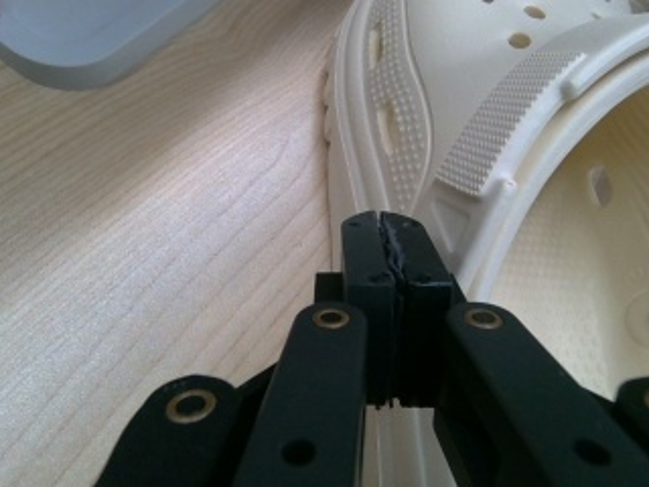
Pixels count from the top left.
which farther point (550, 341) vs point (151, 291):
point (550, 341)
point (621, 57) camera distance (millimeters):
83
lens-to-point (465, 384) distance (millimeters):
67
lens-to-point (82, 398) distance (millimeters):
123
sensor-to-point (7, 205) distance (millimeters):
134
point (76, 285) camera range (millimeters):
132
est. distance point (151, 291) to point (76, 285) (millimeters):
21
